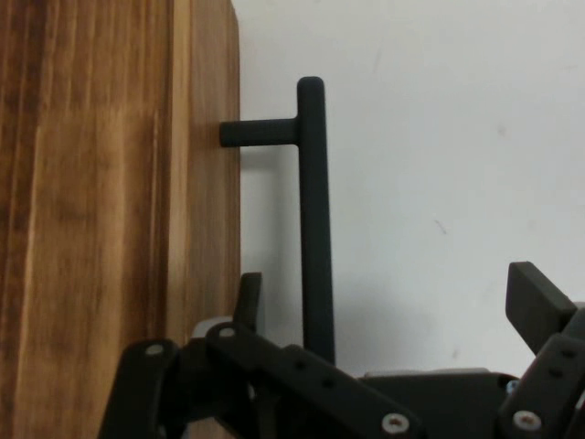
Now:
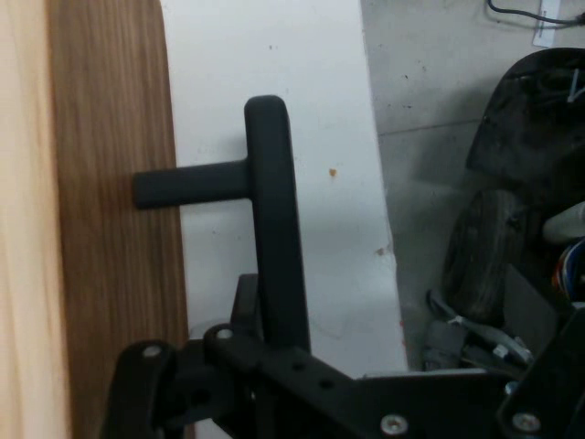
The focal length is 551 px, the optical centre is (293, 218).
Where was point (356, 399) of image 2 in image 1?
on the gripper
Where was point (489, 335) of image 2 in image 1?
out of view
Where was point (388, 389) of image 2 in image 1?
on the gripper
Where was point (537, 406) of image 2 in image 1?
on the gripper
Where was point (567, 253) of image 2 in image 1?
out of view
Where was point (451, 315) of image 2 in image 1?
out of view
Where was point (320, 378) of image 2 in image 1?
on the gripper
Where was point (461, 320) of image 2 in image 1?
out of view
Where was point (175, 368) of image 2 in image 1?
on the gripper
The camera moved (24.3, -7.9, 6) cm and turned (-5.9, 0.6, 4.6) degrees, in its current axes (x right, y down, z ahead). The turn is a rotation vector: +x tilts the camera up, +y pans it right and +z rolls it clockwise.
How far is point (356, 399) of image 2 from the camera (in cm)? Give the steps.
Match in image 1: it moves with the camera, so can't triangulate
Depth ~ 10.2 cm
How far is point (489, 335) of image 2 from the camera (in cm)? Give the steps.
Match in image 1: out of view, so can't triangulate
Depth ~ 59.8 cm
